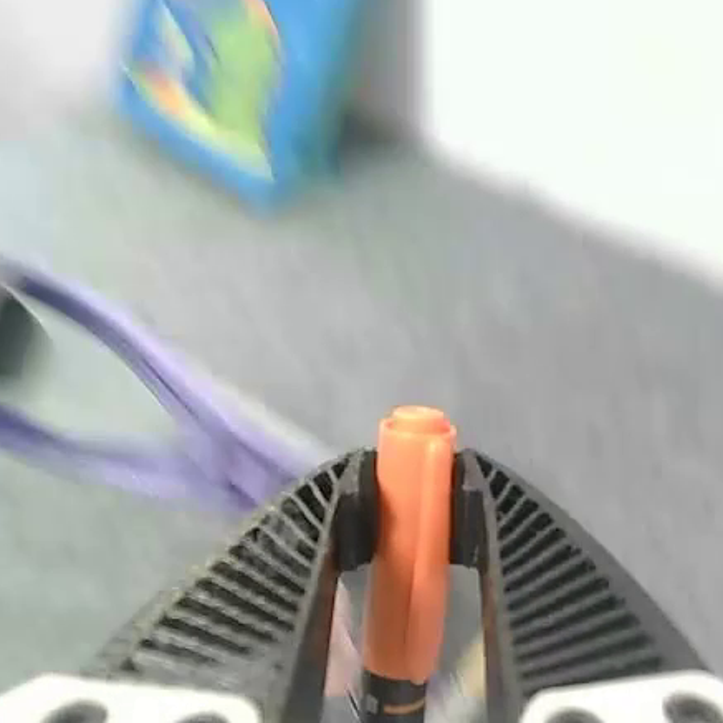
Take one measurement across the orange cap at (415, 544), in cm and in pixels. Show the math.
True span ≈ 1.2 cm
Endpoints: (378, 542), (449, 547)
Apparent span = √((449 − 378)² + (547 − 542)²) = 71 px
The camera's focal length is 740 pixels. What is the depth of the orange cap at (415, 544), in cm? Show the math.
Depth = focal length × true span ÷ apparent span = 740 × 1.2 ÷ 71 = 12.5 cm
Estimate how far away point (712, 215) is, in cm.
49.1
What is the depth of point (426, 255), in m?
0.525
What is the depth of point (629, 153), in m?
0.505
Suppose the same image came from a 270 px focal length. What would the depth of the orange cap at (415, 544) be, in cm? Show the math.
Depth = focal length × true span ÷ apparent span = 270 × 1.2 ÷ 71 = 4.6 cm
